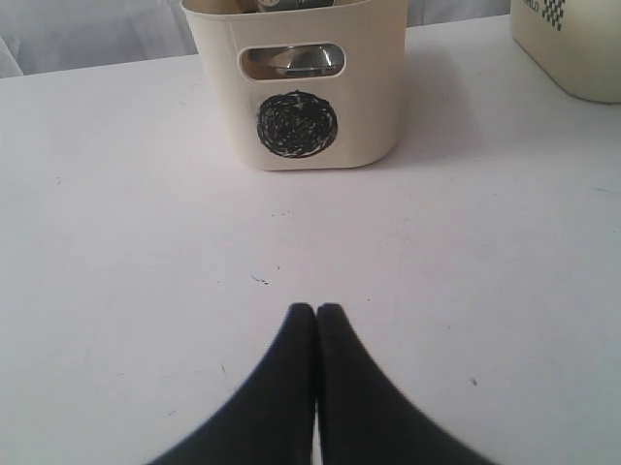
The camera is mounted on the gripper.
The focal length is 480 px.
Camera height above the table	24 centimetres.
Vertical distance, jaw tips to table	14 centimetres.
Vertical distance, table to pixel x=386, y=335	0 centimetres.
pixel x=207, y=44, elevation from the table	12 centimetres.
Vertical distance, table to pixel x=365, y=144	3 centimetres.
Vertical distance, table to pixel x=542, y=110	0 centimetres.
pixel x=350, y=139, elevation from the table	3 centimetres.
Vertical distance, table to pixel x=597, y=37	7 centimetres.
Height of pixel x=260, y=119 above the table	6 centimetres.
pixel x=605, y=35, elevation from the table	7 centimetres.
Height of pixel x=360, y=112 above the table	6 centimetres.
